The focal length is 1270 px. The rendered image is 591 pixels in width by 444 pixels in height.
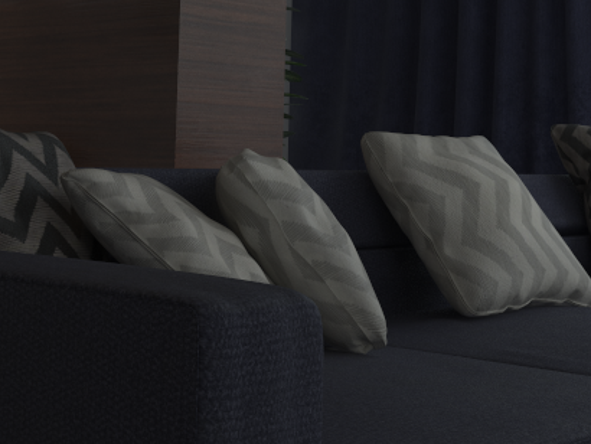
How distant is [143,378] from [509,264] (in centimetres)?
150

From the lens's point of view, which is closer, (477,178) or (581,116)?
(477,178)

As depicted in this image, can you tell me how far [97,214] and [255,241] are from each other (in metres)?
0.33

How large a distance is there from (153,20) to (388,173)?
1.28 metres

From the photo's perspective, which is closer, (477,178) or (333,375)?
(333,375)

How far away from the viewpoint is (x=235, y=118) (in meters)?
3.84

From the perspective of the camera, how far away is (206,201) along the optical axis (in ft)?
7.98

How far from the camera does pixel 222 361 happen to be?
49.0 inches

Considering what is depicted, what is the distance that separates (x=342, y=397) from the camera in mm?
1710

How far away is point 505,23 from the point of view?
4.77 meters

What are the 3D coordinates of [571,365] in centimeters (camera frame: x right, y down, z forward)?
(46, 23, 216)

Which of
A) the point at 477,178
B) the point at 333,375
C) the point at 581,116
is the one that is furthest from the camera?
the point at 581,116

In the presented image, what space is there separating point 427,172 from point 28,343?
4.73 feet

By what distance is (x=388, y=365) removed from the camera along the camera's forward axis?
6.60ft

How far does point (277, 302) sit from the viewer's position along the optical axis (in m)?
1.31

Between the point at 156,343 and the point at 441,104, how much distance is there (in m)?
3.88

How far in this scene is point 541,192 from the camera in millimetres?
3402

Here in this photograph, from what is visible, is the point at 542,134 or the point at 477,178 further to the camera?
the point at 542,134

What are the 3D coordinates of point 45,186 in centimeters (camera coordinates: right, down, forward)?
(-37, -5, 192)

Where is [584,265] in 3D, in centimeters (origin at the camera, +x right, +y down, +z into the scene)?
(77, 11, 343)

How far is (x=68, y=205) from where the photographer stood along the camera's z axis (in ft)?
6.47

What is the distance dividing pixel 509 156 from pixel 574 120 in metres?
0.31

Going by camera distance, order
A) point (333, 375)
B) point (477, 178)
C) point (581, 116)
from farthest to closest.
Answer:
point (581, 116) > point (477, 178) > point (333, 375)
